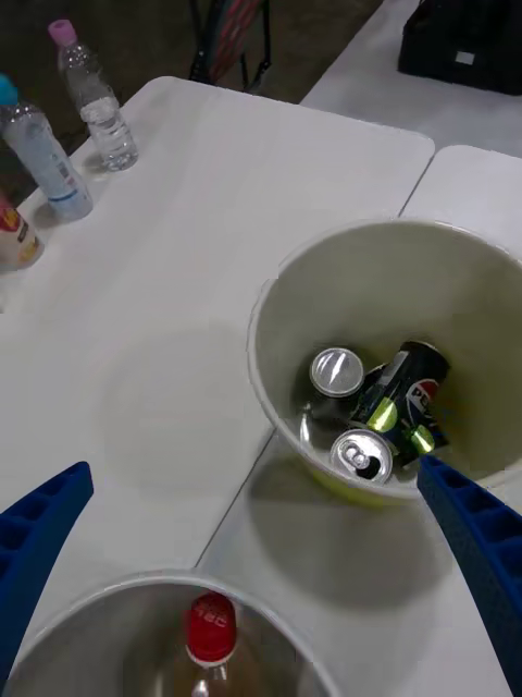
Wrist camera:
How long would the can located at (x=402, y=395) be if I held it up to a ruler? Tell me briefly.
About 9.8 centimeters.
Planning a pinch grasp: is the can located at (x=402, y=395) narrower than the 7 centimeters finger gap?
Yes.
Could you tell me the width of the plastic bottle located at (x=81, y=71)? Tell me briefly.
About 5.9 centimeters, judging by the image.
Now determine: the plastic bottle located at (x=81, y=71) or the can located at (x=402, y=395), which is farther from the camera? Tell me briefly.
The plastic bottle is the farther one.
